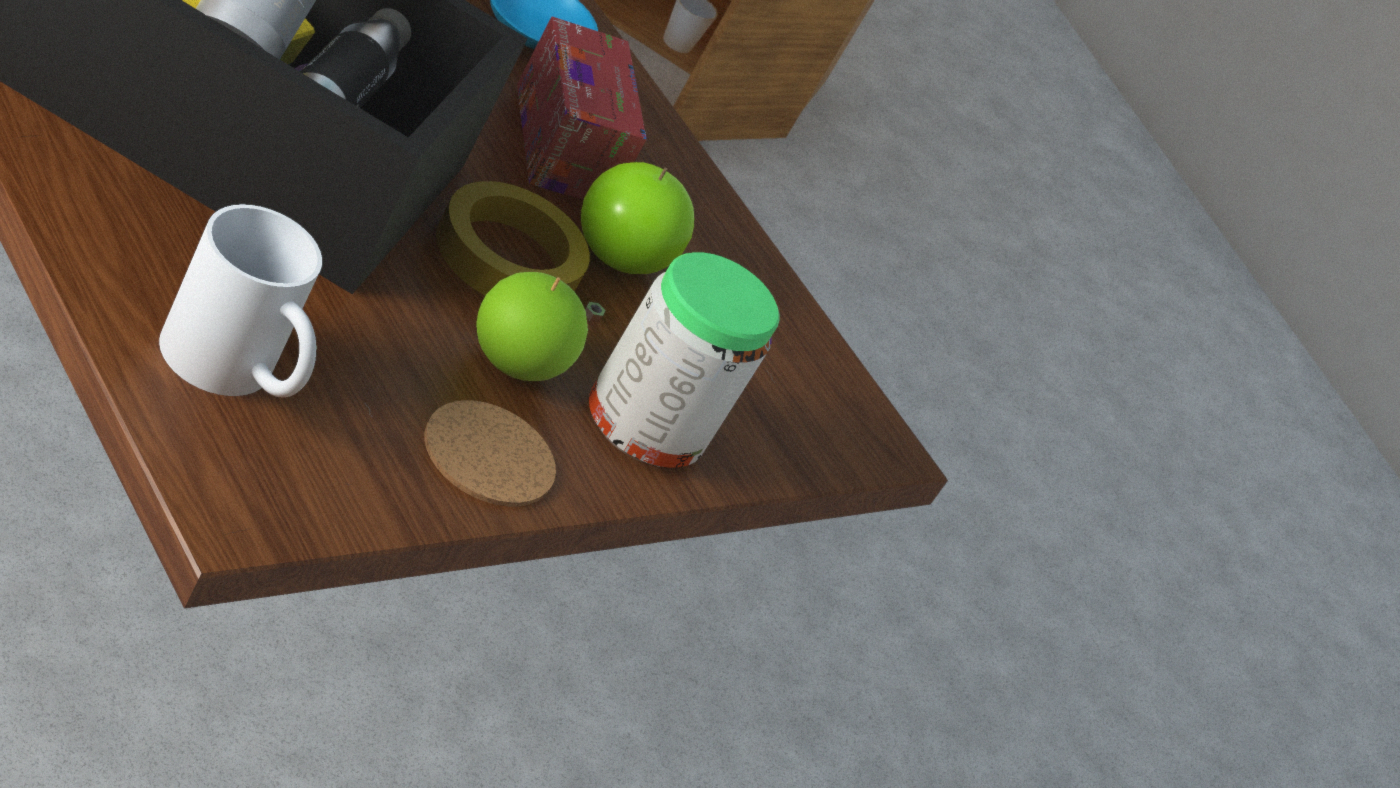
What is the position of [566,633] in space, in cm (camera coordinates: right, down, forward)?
(-15.2, 27.2, 269.0)

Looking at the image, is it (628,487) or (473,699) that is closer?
(628,487)

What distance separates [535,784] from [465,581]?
281mm

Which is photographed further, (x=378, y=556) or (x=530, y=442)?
(x=530, y=442)

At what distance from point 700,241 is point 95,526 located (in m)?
0.97

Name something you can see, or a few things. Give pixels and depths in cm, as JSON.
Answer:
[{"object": "jar", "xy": [684, 360], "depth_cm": 151.2}, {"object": "nut", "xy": [594, 312], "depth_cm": 165.7}]

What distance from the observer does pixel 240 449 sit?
4.626 feet

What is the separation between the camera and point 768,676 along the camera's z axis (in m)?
2.79

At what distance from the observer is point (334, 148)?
59.37 inches

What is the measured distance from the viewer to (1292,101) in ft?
13.28

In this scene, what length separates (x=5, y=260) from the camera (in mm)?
2717

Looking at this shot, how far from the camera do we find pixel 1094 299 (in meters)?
3.79

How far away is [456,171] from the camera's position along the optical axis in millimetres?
1705

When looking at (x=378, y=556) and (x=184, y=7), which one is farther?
(x=184, y=7)

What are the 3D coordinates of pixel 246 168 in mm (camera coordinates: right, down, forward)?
(-294, -146, 1536)

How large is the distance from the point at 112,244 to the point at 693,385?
378mm

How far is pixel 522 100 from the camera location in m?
1.81

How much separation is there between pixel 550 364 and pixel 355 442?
151mm
